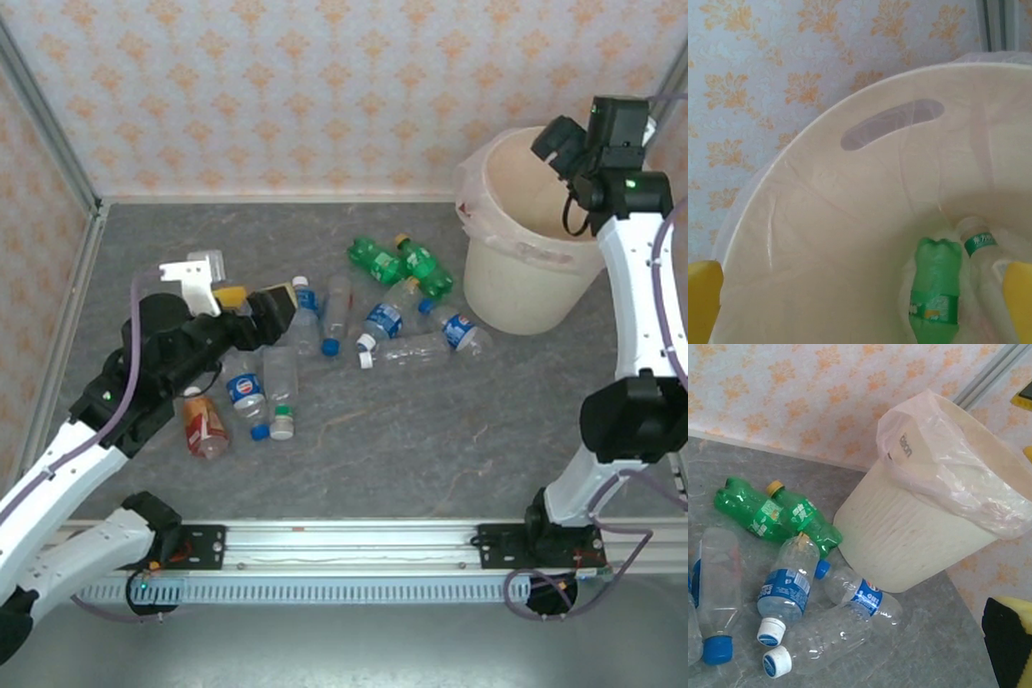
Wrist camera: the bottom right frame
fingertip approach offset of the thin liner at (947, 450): 12.9 inches
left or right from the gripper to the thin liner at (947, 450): right
